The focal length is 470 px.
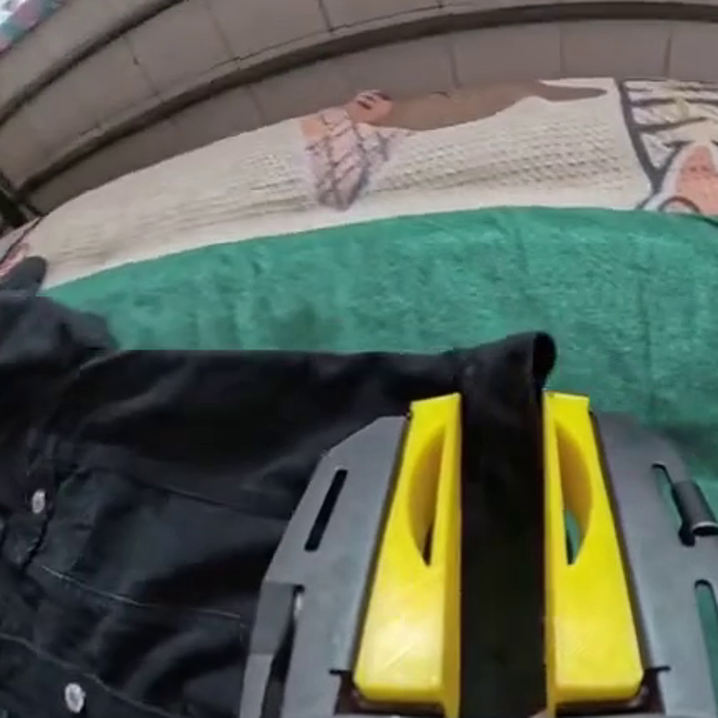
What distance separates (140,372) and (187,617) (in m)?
0.160

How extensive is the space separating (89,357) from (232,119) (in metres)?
0.805

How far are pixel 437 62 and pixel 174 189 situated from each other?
56.5 cm

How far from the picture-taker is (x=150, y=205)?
20.31 inches

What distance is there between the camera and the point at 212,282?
357 millimetres

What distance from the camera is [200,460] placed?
10.84 inches

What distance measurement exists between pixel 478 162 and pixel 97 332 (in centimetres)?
32.8

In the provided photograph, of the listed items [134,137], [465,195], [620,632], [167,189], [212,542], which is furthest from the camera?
[134,137]

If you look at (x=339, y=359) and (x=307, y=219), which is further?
(x=307, y=219)

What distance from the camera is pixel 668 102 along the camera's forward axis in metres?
0.324

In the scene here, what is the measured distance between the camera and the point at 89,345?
1.131 ft

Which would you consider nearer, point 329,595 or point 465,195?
point 329,595

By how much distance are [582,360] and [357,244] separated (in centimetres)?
17.0

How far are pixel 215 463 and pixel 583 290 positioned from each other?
231 mm

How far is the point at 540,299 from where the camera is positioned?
0.241 meters

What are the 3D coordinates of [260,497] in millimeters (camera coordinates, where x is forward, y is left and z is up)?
(247, 55, -71)

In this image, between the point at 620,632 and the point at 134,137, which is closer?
the point at 620,632

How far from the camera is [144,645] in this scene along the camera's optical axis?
0.233 meters

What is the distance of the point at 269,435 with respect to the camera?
10.41 inches

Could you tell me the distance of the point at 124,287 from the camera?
1.343ft

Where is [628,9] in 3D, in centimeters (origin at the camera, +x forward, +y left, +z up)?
(60.8, -41.1, 64.1)

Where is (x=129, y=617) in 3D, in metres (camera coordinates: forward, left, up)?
(0.245, 0.147, -0.143)

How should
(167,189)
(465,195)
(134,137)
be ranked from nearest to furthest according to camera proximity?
(465,195), (167,189), (134,137)
